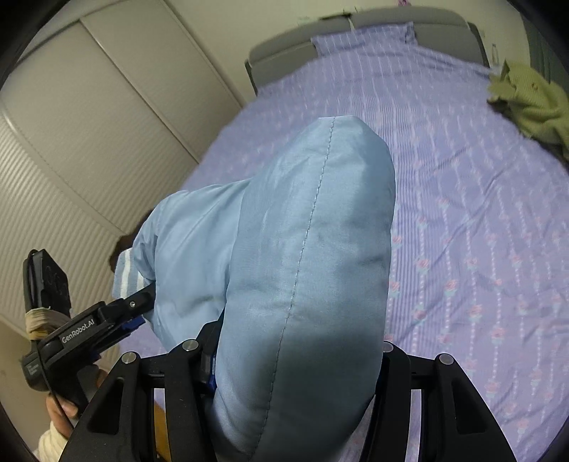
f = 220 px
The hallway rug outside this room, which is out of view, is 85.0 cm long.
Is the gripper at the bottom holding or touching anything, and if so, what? It is holding a bunched-up piece of light blue fabric with a seam running down it.
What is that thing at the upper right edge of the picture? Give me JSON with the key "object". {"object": "crumpled green cloth"}
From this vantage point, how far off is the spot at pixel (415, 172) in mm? 405mm
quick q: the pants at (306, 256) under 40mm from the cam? Nope
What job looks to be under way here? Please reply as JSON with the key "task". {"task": "handling a piece of light blue fabric over a bed"}
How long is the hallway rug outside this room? The hallway rug is 85.0 cm long.
